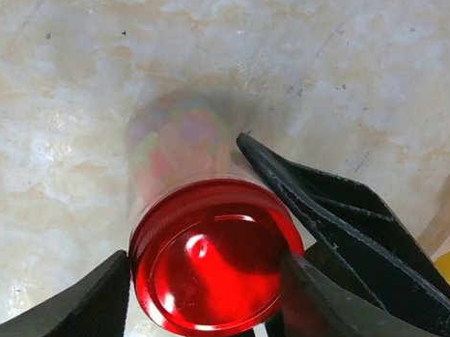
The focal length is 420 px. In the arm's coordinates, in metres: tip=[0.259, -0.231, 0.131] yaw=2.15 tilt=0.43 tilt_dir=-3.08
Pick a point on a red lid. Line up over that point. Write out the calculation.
Red lid: pixel (214, 236)
Going straight down, the gripper lands at: (161, 148)
Error right in the image ≈ 0.002 m
Error up in the image ≈ 0.013 m, after correcting for the viewing angle (in raw pixels, the point is below the landing spot)
Image right, in the arm's axes = (cos(yaw), sin(yaw)) = (cos(2.15), sin(2.15)) = (-0.547, 0.837)
Image up, in the arm's axes = (-sin(yaw), cos(yaw)) = (-0.837, -0.547)
Move = error right × image right + error up × image up = 0.002 × (-0.547, 0.837) + 0.013 × (-0.837, -0.547) = (-0.012, -0.005) m
Target = tip + move = (0.259, -0.231) + (-0.012, -0.005) = (0.247, -0.236) m
Length of the move = √((-0.012)² + (-0.005)²) = 0.013 m
Lined up before moving (within 0.02 m)? 0.013 < 0.02, so yes
